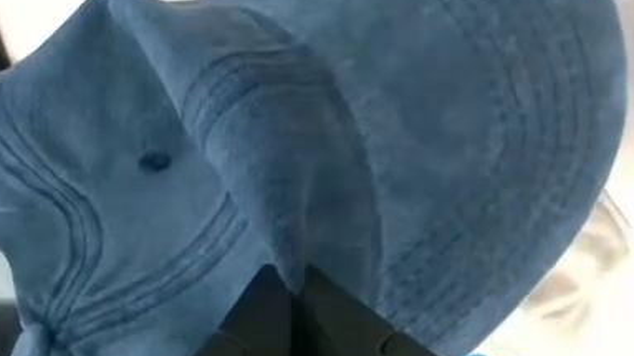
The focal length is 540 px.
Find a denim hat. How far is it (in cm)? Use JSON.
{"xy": [346, 118], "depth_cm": 12.1}
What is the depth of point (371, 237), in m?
0.117
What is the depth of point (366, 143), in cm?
12.3
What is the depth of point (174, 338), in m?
0.119
